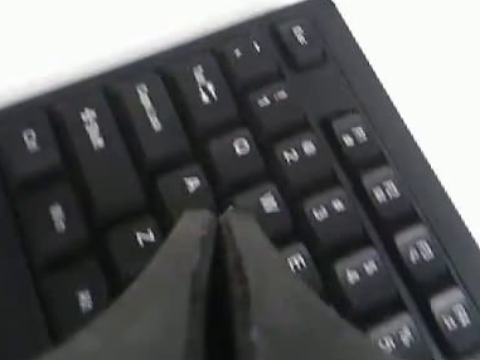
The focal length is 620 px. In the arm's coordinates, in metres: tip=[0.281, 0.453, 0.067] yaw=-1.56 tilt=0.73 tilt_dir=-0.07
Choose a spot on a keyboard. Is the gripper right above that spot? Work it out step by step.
Keyboard: at (122, 125)
Going straight down, the gripper lands at: (190, 310)
Offset right in the image: about -0.023 m
Offset up in the image: about 0.054 m
Image right, in the arm's axes = (cos(yaw), sin(yaw)) = (cos(-1.56), sin(-1.56)) = (0.011, -1.000)
Image up, in the arm's axes = (-sin(yaw), cos(yaw)) = (1.000, 0.011)
Move = offset right * image right + offset up * image up = -0.023 * (0.011, -1.000) + 0.054 * (1.000, 0.011) = (0.054, 0.024) m
New position = tip + move = (0.281, 0.453) + (0.054, 0.024) = (0.335, 0.477) m
Length of the move = sqrt(0.054^2 + 0.024^2) = 0.059 m
Lined up (within 0.02 m)? 0.059 >= 0.02, so no
